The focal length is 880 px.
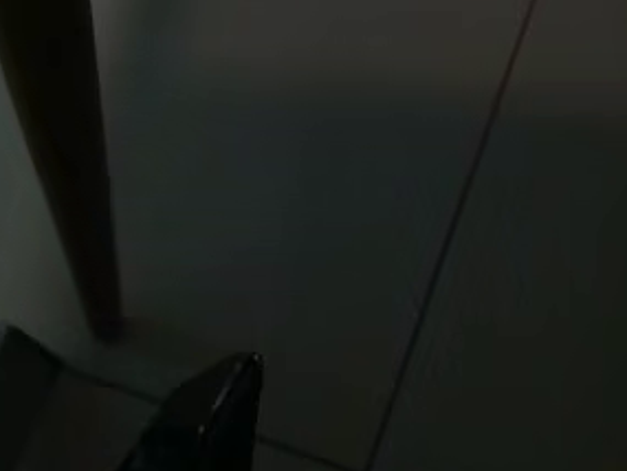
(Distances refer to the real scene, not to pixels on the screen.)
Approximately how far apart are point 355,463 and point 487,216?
0.25 metres

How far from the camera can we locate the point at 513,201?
2.572 feet

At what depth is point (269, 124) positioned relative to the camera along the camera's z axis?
0.84 meters

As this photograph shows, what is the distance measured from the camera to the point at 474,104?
0.82 meters

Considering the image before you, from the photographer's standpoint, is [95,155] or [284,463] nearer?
[95,155]

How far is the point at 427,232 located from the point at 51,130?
0.38 metres

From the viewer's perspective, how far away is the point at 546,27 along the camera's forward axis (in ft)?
2.75

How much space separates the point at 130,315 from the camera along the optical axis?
2.533 feet

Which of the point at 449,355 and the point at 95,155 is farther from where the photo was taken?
the point at 449,355

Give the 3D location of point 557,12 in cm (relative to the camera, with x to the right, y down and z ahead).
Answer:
(23.7, -21.6, 84.3)

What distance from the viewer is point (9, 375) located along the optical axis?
694 millimetres

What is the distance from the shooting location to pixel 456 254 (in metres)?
0.77

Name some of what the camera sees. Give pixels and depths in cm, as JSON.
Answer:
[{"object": "bench leg", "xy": [29, 42], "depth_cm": 43.4}]

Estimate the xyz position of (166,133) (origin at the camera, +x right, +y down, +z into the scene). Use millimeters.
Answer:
(-135, -95, 842)

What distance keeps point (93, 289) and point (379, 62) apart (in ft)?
1.15

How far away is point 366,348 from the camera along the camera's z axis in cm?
74.0

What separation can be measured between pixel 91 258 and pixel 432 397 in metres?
0.29
